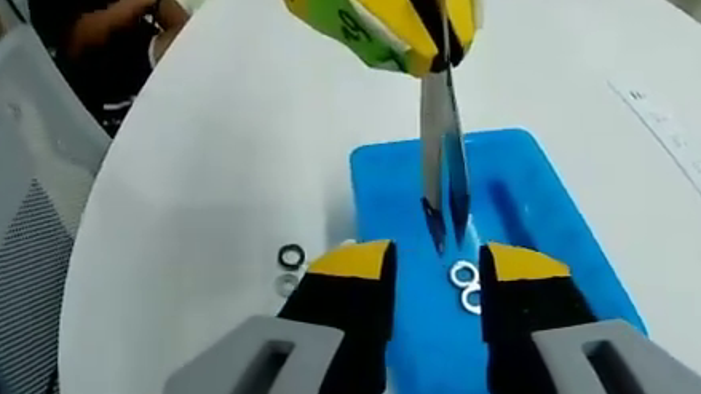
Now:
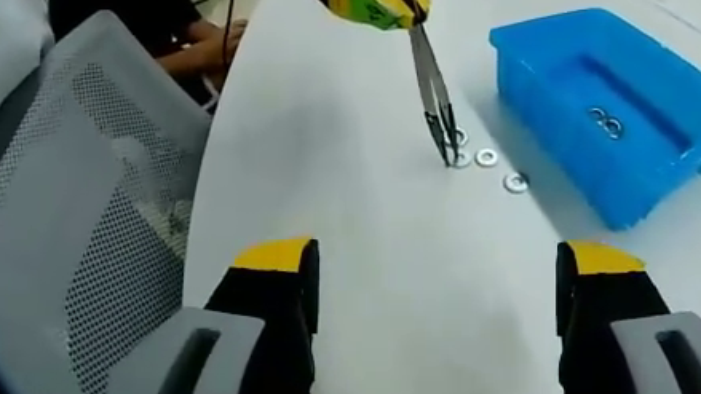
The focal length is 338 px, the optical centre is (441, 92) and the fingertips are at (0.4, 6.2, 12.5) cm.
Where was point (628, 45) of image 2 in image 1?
[539, 186]
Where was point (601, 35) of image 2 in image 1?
[515, 165]
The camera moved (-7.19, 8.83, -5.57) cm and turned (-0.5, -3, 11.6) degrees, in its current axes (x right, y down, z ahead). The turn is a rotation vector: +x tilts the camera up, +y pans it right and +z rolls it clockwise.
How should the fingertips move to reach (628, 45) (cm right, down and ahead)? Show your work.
In image 1: (539, 186)
Lens distortion: too large to triangulate
Depth: about 25.6 cm
Right of the camera: about 16.0 cm
Down from the camera: about -4.1 cm
From the fingertips = (right, down, depth) - fingertips = (16.0, -4.1, 25.6) - (0.4, 6.2, 12.5) = (15.6, -10.3, 13.1) cm
Between the fingers? no
